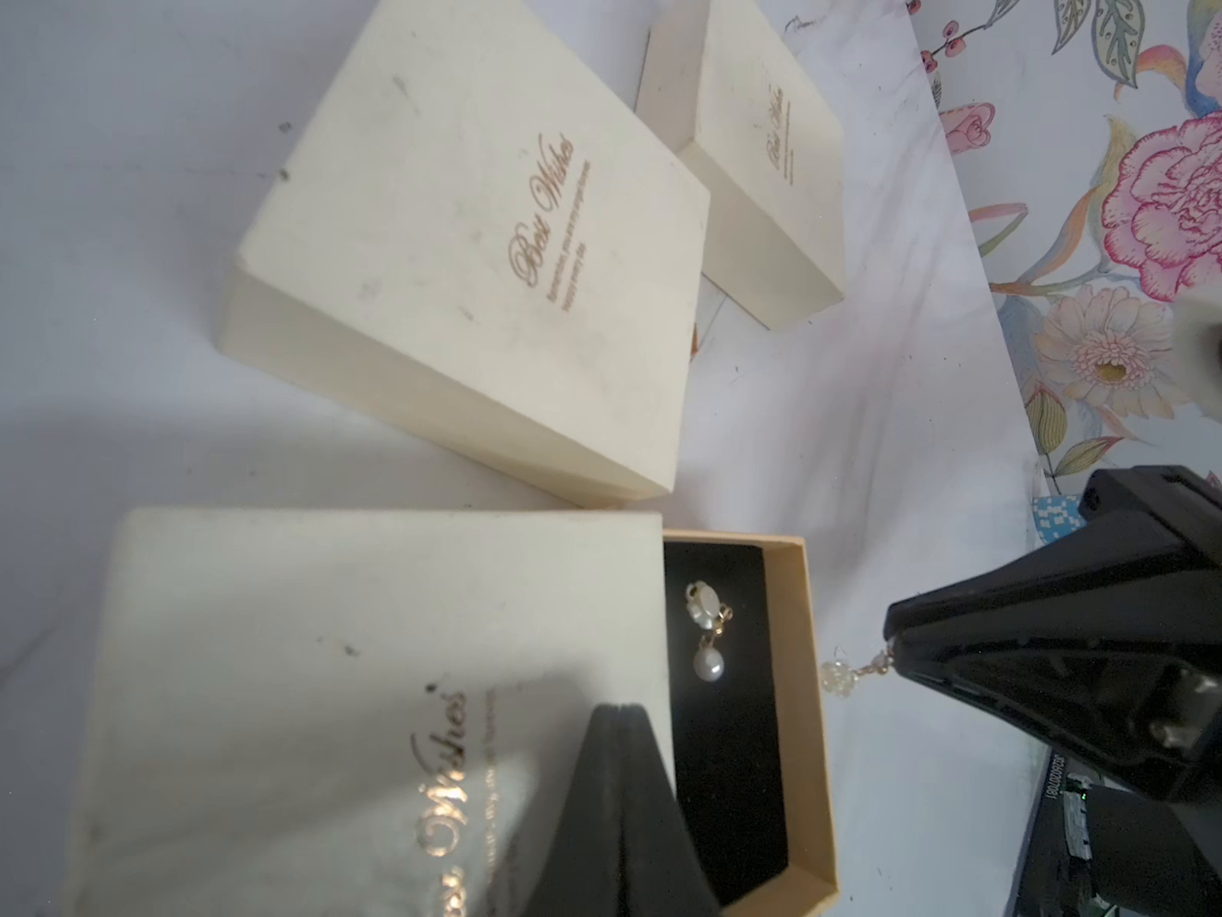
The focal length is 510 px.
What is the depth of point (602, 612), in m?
0.098
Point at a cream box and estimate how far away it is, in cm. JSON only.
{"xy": [470, 259], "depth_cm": 9.7}
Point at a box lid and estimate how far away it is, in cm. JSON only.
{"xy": [358, 673], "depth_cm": 7.0}
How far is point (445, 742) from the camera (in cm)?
7.6
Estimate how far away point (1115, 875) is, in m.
0.313
